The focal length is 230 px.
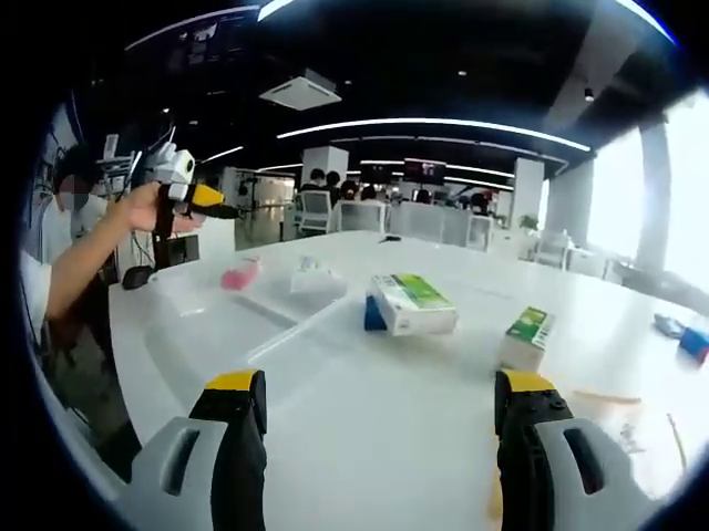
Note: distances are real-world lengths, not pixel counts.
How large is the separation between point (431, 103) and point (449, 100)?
0.327m

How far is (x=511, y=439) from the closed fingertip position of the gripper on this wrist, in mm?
78

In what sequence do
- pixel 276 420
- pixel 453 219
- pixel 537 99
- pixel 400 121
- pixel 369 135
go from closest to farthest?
pixel 276 420, pixel 453 219, pixel 537 99, pixel 400 121, pixel 369 135

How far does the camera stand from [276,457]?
0.374 feet

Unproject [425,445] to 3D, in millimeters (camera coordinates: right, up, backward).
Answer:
(36, -137, -143)

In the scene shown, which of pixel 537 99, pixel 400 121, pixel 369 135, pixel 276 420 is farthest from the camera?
pixel 369 135

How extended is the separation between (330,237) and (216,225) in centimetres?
138.9

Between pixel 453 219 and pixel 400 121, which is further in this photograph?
pixel 400 121

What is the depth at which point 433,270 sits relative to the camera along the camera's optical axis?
63.0cm

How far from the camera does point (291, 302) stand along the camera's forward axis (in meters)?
0.359

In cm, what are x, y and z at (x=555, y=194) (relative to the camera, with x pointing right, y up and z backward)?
(413.1, 178.4, -417.6)

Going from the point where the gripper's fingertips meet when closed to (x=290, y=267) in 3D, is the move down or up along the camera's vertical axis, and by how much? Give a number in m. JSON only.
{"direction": "up", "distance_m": 0.062}

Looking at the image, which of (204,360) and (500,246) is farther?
(500,246)

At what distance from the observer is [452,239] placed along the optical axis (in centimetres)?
145.0

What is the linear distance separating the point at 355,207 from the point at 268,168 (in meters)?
3.883

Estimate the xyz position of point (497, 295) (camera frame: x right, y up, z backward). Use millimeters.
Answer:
(267, -59, -482)

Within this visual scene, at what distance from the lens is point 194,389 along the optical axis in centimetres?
14.6

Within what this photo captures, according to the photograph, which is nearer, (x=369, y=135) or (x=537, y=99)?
(x=537, y=99)

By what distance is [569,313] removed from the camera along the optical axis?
0.401m

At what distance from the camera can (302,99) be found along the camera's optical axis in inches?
106.56

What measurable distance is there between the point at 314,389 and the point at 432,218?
150.3 centimetres

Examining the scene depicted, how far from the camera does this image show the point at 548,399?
67mm

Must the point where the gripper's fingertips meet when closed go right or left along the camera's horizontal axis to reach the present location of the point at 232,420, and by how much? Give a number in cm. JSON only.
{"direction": "left", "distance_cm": 6.1}

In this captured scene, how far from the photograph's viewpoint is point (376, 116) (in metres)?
3.707

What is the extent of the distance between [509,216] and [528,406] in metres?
5.972

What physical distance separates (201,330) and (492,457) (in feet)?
1.149

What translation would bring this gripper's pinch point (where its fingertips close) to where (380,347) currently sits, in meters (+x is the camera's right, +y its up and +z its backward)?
(-0.010, -0.039, -0.144)
